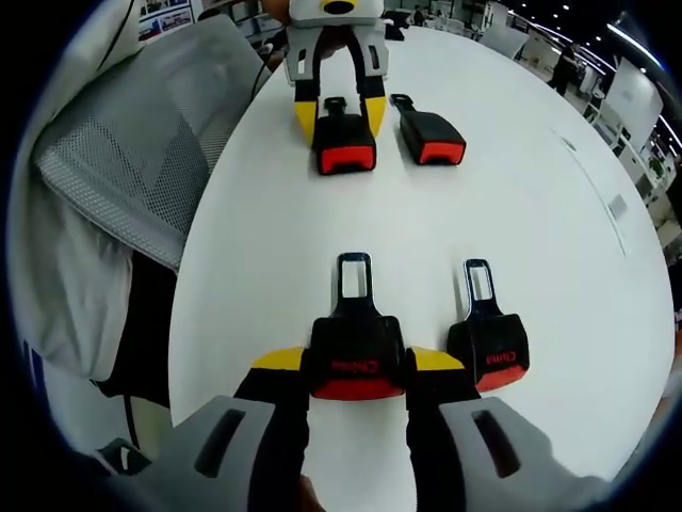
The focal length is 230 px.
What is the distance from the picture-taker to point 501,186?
20.0cm

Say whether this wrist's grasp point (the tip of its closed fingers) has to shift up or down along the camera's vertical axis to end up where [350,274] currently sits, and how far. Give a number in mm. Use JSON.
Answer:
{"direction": "up", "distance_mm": 48}

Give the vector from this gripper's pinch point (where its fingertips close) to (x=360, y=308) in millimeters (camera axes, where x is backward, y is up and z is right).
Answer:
(-11, 28, 4)

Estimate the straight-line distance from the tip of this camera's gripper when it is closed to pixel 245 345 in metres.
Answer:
0.071

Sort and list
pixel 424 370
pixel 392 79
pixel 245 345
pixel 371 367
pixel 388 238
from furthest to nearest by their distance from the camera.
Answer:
pixel 392 79 → pixel 388 238 → pixel 245 345 → pixel 371 367 → pixel 424 370

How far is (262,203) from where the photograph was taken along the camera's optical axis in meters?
0.183

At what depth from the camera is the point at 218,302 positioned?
142 mm

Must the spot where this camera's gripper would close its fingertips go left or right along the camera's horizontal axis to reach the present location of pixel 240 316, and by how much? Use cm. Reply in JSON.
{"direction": "left", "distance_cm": 7.7}

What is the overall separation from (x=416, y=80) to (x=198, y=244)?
1.483ft

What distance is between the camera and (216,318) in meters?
0.137

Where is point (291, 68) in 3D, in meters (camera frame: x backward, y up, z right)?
(-0.148, 0.167, -0.050)

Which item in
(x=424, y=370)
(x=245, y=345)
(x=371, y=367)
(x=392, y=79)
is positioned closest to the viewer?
(x=424, y=370)

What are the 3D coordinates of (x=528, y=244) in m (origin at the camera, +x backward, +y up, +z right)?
(-0.166, 0.009, 0.174)

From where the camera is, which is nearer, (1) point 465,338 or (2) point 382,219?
(1) point 465,338

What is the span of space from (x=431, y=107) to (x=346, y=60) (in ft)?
1.005

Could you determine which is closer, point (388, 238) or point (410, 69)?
point (388, 238)

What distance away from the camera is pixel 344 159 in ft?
0.583

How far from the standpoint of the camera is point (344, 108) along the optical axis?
0.805 ft

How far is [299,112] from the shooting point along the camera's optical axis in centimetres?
17.7

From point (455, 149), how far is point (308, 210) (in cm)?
14.8

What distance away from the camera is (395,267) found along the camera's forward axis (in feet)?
0.512

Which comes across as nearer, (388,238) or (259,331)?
(259,331)

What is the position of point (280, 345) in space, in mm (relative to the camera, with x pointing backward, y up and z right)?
(-131, -58, -42)

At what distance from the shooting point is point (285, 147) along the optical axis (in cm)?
21.9

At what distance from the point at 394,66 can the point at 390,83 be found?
0.139 m

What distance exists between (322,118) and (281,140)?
0.059m
